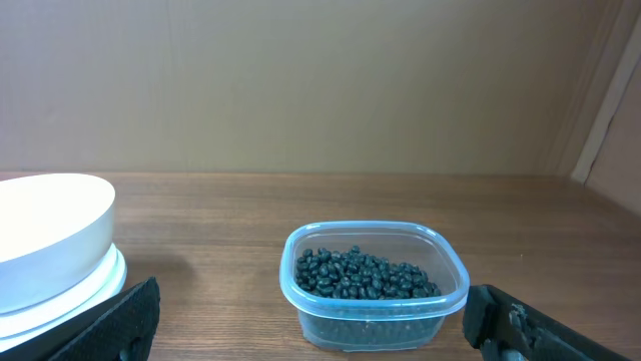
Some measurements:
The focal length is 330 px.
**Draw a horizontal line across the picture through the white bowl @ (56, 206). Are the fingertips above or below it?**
Below

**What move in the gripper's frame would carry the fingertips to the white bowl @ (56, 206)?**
29.6 centimetres left, 10.6 centimetres down and 24.4 centimetres forward

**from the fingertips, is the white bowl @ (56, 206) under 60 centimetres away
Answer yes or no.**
Yes

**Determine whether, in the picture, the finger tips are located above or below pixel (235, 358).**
Above

